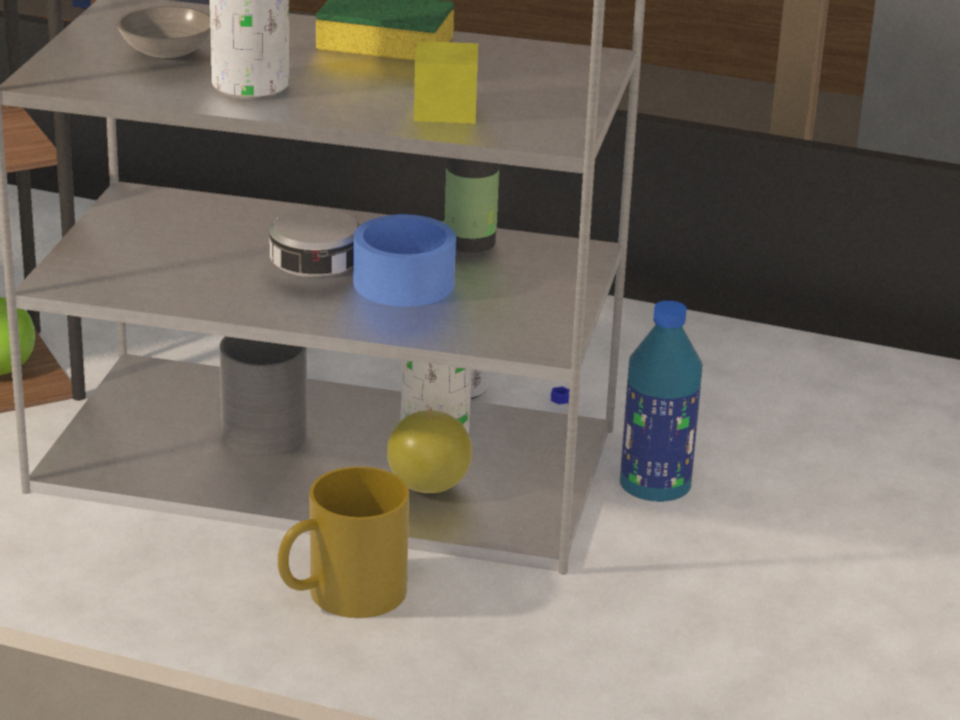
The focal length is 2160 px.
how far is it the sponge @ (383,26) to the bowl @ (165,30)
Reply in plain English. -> Just about 0.7 ft.
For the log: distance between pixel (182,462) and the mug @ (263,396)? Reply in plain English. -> Close to 0.3 ft.
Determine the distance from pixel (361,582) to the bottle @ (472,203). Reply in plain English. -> 1.3 ft or so.
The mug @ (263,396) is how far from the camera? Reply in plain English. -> 6.7 ft or so.
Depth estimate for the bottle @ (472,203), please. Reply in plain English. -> Close to 6.6 ft.
